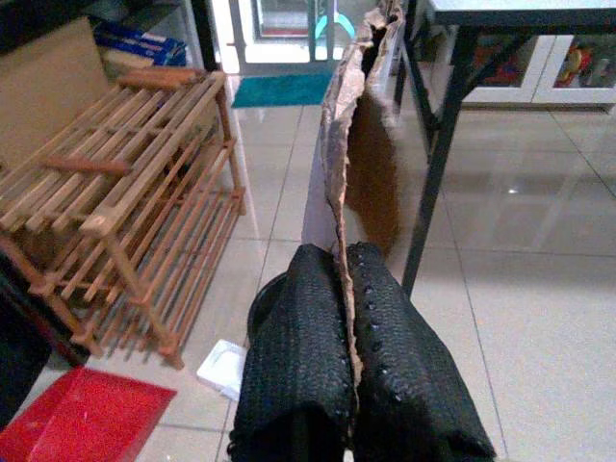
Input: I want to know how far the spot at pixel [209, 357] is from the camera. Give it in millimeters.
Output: 891
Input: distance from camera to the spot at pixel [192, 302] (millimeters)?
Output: 984
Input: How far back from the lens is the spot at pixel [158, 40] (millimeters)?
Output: 1142
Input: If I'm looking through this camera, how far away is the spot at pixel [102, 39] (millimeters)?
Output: 1089
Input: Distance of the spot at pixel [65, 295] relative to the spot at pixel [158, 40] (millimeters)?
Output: 791
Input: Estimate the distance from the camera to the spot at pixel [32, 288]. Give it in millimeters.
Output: 722
